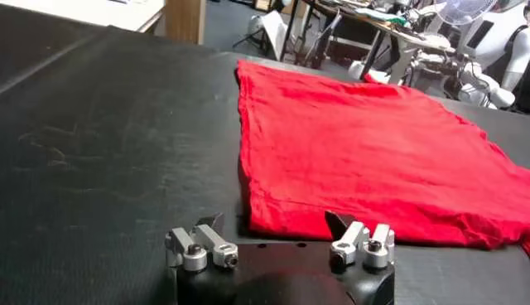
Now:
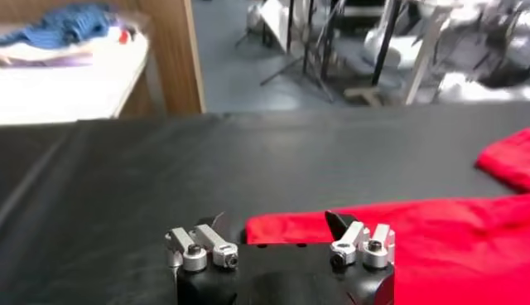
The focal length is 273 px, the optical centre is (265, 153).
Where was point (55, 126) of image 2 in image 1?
[91, 25]
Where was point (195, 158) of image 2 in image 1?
[195, 64]
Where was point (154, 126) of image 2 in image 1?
[166, 43]
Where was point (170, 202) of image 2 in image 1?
[174, 77]
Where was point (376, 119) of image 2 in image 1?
[327, 78]
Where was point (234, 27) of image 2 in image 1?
[236, 31]
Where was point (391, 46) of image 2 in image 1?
[371, 76]
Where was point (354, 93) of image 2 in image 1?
hidden
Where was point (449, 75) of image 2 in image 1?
hidden
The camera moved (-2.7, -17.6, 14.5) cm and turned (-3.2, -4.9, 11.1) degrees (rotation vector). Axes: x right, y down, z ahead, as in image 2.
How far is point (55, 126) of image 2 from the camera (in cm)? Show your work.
Same point in image 1: (91, 25)
Lens distortion: small
Without the rotation = (91, 25) rotated by (3.2, 4.9, -11.1) degrees = (97, 46)
Disparity in y = 46 − 126 = -80 px
Pixels from centre = 46 − 153 = -107 px
Depth = (focal length × move down − pixels from centre × move ahead) ÷ disparity = (273 × (-17.6) − (-107) × 14.5) ÷ (-80) = (-4804.8 − (-1551.5)) ÷ (-80) = -3253.3 ÷ (-80) = 40.7 cm
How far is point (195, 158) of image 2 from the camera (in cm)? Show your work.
Same point in image 1: (195, 64)
Lens distortion: small
Without the rotation = (195, 64) rotated by (3.2, 4.9, -11.1) degrees = (201, 62)
Disparity in y = 62 − 158 = -96 px
Pixels from centre = 62 − 153 = -91 px
Depth = (focal length × move down − pixels from centre × move ahead) ÷ disparity = (273 × (-17.6) − (-91) × 14.5) ÷ (-96) = (-4804.8 − (-1319.5)) ÷ (-96) = -3485.3 ÷ (-96) = 36.3 cm
